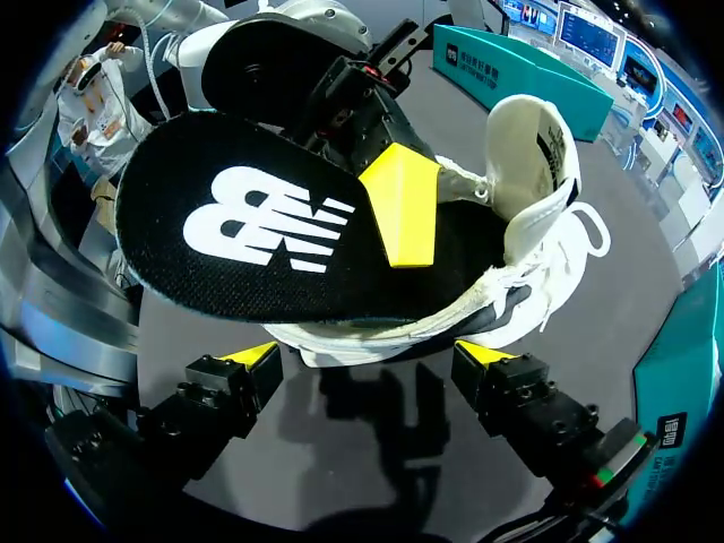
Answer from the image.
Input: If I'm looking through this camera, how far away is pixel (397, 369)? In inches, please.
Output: About 7.0 inches.
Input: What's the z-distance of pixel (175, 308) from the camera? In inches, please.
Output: About 8.5 inches.
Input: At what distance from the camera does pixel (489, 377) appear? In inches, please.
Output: About 2.8 inches.
